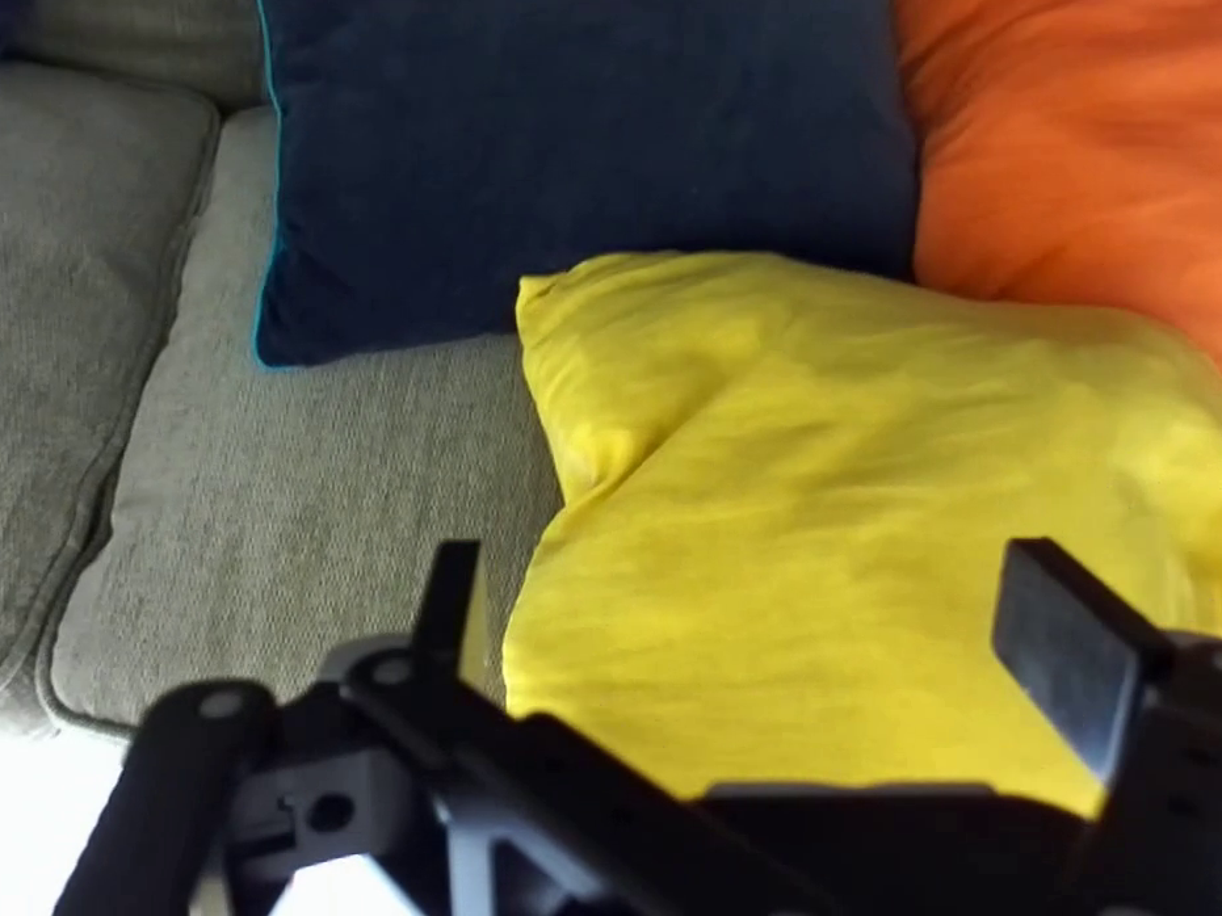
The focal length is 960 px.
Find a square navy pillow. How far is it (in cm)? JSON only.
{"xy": [542, 120], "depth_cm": 52.3}
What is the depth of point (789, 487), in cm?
42.3
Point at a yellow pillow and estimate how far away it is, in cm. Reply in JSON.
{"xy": [823, 425], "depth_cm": 43.4}
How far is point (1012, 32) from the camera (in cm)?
56.7
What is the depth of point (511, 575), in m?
0.560
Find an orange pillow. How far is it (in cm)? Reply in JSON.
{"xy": [1155, 106], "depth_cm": 53.9}
